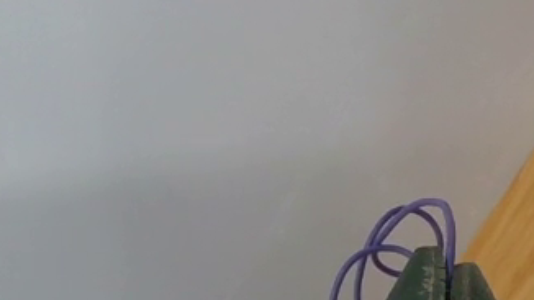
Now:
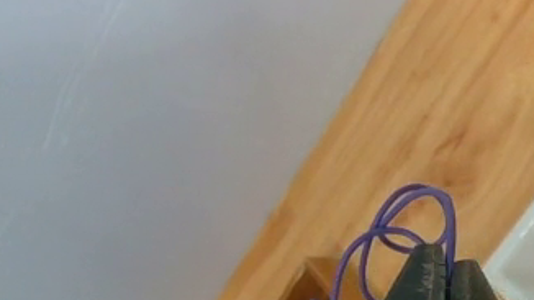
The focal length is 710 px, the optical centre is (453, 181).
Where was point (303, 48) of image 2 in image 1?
[460, 171]
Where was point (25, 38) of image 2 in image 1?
[271, 151]
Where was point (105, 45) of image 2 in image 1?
[321, 159]
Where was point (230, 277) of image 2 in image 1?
out of view
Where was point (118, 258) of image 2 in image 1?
out of view
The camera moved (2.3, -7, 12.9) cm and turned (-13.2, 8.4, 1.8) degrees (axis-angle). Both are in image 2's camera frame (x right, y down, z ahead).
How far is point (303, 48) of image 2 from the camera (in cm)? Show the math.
Same point in image 1: (460, 171)
Lens distortion: small
With the camera's turn undone = (460, 171) rotated by (13.2, -8.4, -1.8) degrees = (350, 4)
Shift in x = 350 - 303 = 47 px
Pixels from centre = 350 - 453 = -103 px
Depth = (focal length * move right - pixels from centre * move ahead) / shift = (710 * 2.3 - (-103) * 12.9) / 47 = (1633 - (-1328.7)) / 47 = 2961.7 / 47 = 63.0 cm
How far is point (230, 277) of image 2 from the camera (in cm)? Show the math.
Same point in image 1: out of view, so can't triangulate
Estimated depth ≈ 73.2 cm
